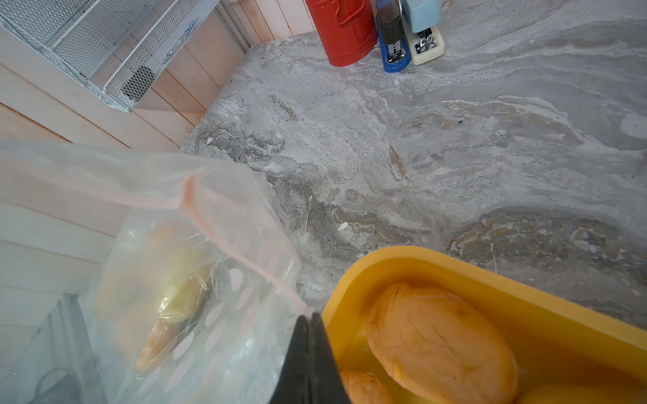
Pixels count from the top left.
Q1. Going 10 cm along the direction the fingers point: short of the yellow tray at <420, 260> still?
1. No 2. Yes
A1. 1

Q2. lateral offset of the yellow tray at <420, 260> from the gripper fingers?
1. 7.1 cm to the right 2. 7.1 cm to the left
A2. 1

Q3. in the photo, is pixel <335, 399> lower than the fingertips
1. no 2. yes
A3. 2

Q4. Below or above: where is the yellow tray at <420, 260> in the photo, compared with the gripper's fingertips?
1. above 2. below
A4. 1

